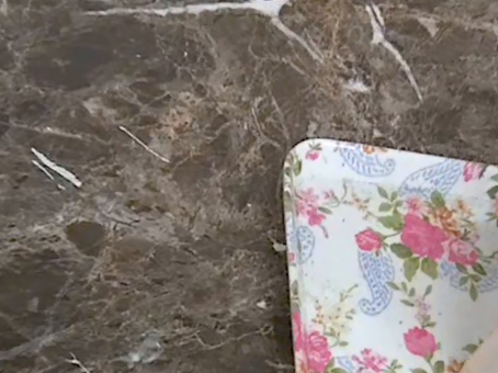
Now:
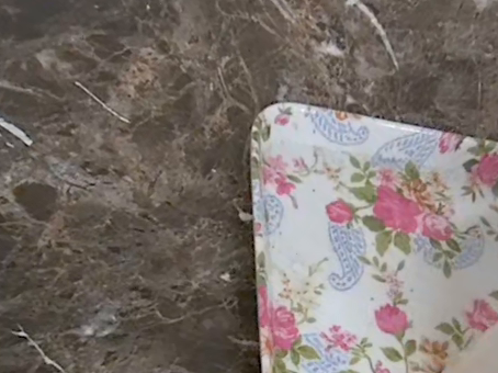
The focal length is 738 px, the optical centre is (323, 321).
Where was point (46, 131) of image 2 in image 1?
[94, 173]
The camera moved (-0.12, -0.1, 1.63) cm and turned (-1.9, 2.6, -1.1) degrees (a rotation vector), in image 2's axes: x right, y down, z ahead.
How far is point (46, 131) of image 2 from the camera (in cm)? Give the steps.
Same point in image 1: (94, 173)
Lens distortion: small, but non-square pixels can throw off triangulation
Estimated depth ≈ 30.6 cm
